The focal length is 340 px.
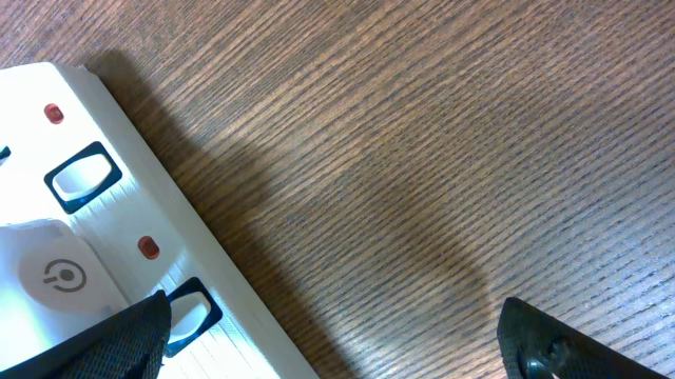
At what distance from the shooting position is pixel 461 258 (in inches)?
4.11

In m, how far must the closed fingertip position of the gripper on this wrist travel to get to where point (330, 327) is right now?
0.02

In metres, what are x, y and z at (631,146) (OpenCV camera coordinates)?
(0.082, -0.011, 0.093)

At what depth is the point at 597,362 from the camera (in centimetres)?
6.1

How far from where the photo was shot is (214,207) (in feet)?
0.40

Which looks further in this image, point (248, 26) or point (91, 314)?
point (248, 26)

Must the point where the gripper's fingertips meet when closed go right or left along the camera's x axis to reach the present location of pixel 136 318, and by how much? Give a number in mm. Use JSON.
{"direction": "left", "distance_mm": 47}

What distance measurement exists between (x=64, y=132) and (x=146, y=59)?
37 mm

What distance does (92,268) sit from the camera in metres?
0.09

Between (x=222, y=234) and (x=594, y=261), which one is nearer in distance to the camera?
(x=594, y=261)

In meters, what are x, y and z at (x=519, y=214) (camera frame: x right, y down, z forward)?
(0.055, 0.008, 0.100)

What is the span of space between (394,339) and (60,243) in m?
0.10

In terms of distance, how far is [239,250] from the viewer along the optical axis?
120 mm

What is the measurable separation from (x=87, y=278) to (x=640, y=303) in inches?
5.88

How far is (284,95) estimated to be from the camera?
4.43 inches

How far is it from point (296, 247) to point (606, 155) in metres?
0.10

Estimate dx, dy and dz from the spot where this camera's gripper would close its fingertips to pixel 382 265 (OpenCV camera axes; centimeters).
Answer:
(1.6, -1.0, 1.5)

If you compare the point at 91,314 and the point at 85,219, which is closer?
the point at 91,314

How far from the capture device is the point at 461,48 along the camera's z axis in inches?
3.94

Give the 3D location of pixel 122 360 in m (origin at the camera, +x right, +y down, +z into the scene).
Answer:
(-0.047, 0.039, 0.076)

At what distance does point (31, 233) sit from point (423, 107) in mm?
109

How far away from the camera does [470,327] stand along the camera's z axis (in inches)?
4.15

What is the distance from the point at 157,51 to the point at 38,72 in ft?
0.12

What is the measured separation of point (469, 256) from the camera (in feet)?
0.34

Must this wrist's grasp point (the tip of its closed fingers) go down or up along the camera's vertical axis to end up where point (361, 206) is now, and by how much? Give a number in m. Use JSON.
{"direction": "up", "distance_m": 0.029}
